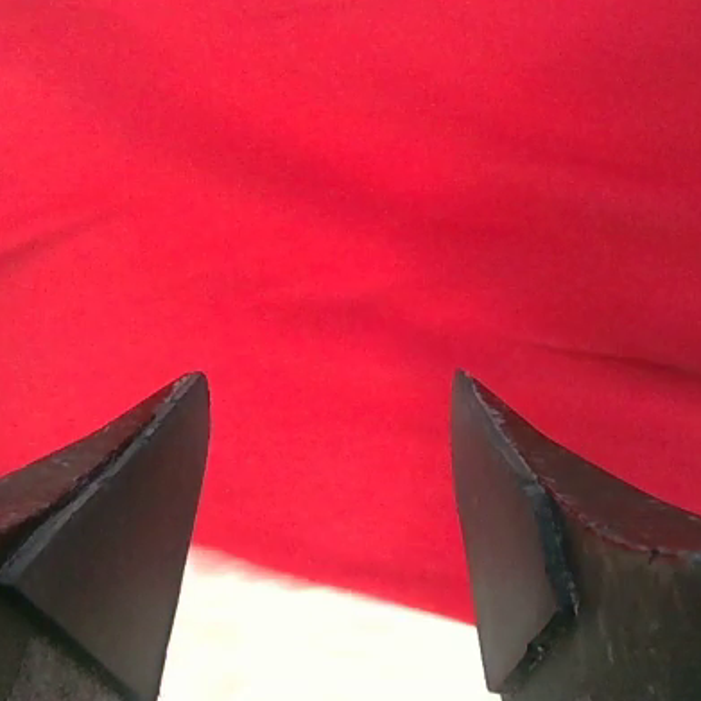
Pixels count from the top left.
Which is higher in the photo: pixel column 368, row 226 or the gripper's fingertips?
Pixel column 368, row 226

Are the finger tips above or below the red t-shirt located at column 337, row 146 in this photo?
Below

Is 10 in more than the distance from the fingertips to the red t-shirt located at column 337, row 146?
Yes

